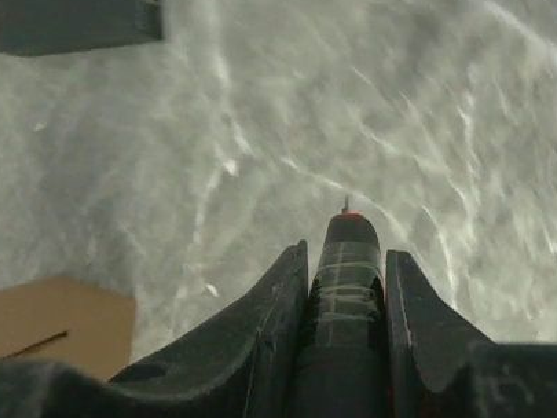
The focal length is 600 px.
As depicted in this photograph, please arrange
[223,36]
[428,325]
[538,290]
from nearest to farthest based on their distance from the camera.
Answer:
[428,325] < [538,290] < [223,36]

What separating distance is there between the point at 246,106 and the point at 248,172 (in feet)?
0.124

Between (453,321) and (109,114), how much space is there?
0.327m

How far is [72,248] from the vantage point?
0.403 m

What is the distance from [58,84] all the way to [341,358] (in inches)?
13.40

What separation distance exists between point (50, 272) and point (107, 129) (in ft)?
0.334

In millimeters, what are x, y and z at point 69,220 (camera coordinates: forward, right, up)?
(401, -129, -7)

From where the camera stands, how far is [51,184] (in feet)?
1.324

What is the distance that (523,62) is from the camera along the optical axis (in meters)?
0.289

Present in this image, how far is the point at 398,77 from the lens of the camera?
12.38 inches

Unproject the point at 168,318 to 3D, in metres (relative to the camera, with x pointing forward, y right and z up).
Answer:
(0.382, -0.065, -0.066)

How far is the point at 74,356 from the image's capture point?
0.341 metres

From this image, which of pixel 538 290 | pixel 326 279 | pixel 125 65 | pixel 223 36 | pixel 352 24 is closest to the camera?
pixel 326 279

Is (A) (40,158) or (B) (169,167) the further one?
(A) (40,158)

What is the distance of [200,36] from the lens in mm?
355

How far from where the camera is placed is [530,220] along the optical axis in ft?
0.971

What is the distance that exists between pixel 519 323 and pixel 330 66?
17.3 cm

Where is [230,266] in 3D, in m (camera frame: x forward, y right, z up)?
(0.363, -0.027, -0.033)

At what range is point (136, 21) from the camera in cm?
34.1

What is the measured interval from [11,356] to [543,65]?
291 mm

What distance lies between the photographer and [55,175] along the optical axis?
40.2 centimetres

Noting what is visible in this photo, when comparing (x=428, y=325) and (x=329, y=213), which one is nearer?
(x=428, y=325)
